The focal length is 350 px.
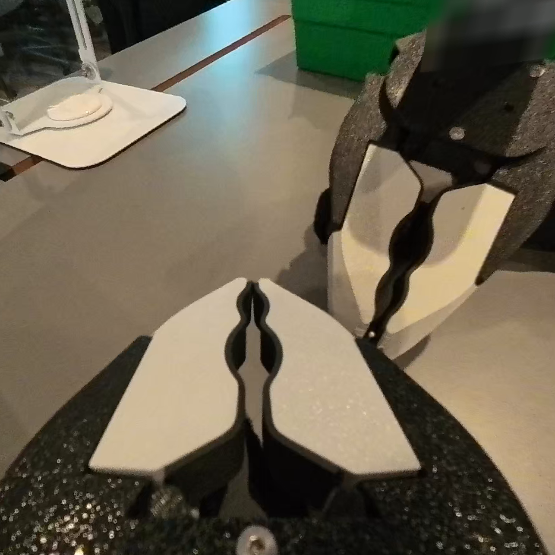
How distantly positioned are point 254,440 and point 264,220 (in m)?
0.168

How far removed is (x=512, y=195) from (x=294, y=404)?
13.7 cm

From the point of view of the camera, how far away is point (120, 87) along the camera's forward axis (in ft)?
1.517

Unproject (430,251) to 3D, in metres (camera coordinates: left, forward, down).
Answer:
(-0.063, 0.150, -0.010)

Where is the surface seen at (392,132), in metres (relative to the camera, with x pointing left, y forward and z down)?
(-0.049, 0.160, -0.061)

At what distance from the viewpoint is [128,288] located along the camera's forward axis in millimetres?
232

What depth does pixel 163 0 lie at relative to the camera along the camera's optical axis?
107.3cm

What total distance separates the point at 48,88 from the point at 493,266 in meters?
0.561

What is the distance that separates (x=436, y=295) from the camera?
14.7 centimetres

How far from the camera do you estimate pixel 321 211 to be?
0.250m

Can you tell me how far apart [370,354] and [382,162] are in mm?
98

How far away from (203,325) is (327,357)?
3.6 cm

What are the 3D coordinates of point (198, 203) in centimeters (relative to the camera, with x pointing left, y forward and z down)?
(6.8, 29.5, -6.1)

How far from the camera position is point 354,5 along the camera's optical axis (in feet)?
1.284

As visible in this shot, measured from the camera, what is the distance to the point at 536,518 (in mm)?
142

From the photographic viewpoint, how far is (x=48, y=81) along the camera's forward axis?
2.364 m

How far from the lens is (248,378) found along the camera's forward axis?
18.5cm
